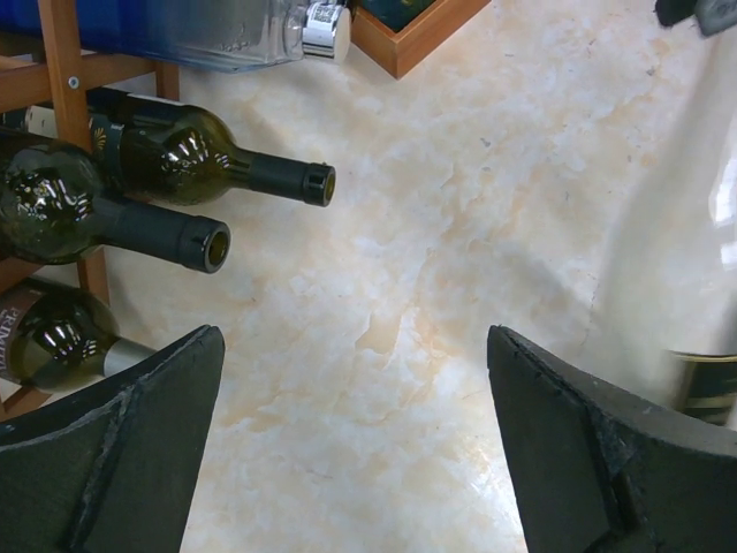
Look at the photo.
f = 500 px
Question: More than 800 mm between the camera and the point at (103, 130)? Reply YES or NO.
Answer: NO

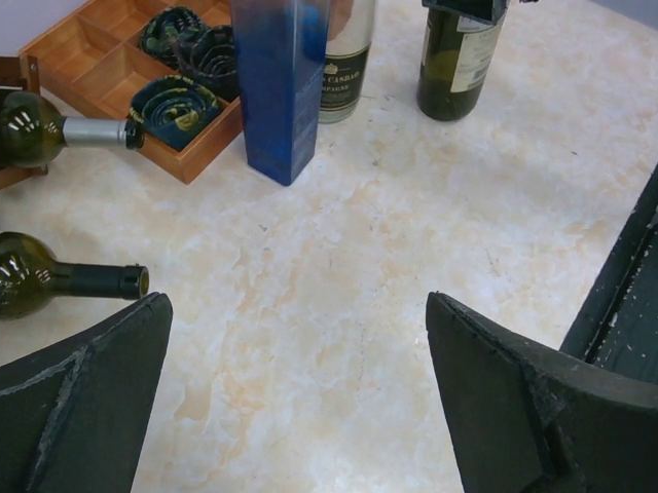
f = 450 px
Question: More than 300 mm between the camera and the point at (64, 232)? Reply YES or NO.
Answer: YES

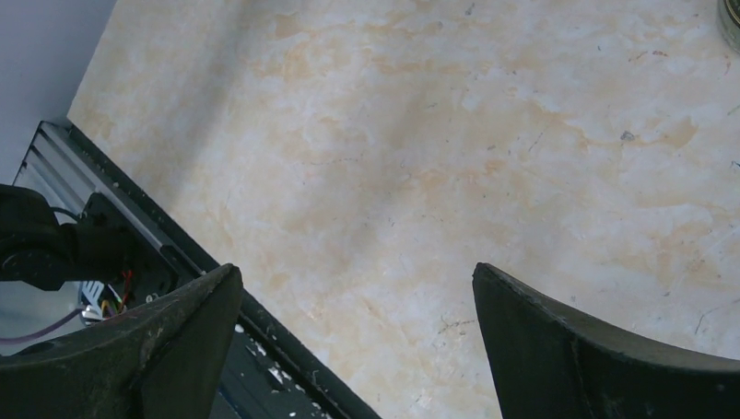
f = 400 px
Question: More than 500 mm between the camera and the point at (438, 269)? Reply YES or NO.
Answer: NO

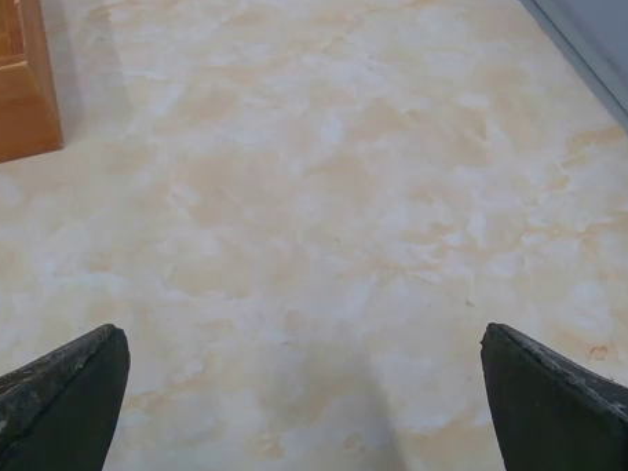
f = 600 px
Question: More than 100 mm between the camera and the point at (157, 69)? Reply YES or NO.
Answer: YES

